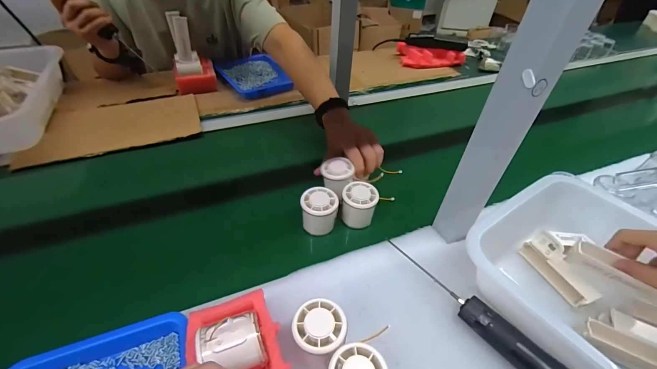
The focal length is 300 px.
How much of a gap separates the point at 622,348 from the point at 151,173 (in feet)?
2.73

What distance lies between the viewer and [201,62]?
2.637 feet

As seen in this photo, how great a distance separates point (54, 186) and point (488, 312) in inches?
34.53

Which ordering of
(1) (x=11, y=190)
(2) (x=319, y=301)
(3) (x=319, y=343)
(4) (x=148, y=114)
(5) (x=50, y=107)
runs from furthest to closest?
(4) (x=148, y=114)
(5) (x=50, y=107)
(1) (x=11, y=190)
(2) (x=319, y=301)
(3) (x=319, y=343)

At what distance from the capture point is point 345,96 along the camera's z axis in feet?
2.44

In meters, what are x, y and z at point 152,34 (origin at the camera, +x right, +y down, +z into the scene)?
(-0.450, -0.384, 0.777)

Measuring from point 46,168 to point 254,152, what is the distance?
0.42 m

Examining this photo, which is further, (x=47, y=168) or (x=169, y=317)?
(x=47, y=168)

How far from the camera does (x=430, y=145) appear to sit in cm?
67.9

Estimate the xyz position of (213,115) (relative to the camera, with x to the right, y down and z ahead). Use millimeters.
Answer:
(-264, -158, 700)

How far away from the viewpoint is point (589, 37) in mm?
1076

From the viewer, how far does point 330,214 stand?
0.47 meters

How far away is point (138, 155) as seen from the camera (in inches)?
24.87

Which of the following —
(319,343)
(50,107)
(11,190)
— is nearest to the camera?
(319,343)

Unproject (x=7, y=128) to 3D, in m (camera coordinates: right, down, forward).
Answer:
(-0.606, -0.106, 0.575)

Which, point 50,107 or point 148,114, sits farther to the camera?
point 148,114

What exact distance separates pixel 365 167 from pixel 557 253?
29.7 cm

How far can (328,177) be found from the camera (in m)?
0.51

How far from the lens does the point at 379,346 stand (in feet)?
1.18

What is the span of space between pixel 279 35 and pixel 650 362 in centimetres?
78.7

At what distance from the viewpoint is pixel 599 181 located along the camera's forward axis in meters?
0.52

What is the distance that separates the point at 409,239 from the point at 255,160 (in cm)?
46.9
